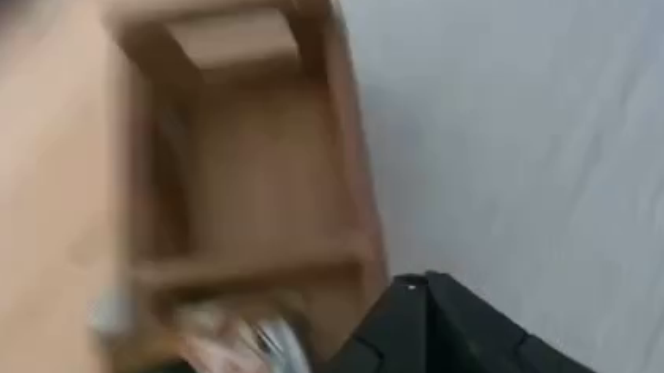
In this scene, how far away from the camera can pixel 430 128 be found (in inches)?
8.10

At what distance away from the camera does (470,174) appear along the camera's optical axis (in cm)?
19.8

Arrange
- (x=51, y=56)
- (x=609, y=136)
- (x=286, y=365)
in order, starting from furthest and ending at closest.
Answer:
1. (x=51, y=56)
2. (x=609, y=136)
3. (x=286, y=365)

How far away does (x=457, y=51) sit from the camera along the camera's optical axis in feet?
0.706

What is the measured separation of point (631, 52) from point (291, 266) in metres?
0.169

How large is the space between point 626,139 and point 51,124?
0.237m

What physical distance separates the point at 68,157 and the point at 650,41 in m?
0.248

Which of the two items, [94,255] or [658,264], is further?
[94,255]

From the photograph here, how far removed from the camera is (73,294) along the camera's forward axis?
7.89 inches

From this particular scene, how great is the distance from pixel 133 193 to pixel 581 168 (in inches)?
6.40

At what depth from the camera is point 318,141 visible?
0.199 m

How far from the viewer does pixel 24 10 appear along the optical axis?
0.797ft

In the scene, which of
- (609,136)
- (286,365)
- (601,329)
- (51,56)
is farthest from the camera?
(51,56)

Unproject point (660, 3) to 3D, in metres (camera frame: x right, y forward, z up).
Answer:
(0.143, 0.212, 0.080)

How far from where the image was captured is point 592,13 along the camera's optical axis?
8.44 inches

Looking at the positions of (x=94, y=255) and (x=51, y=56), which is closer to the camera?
(x=94, y=255)

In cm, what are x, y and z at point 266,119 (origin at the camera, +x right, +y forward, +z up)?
(-2.5, 20.4, 2.6)

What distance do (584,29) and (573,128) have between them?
0.047m

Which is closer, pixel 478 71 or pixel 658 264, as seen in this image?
pixel 658 264

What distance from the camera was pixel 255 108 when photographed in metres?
0.206

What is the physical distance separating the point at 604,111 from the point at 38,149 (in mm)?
233

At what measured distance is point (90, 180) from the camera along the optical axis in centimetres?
21.4

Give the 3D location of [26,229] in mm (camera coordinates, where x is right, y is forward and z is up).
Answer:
(-121, 210, -17)
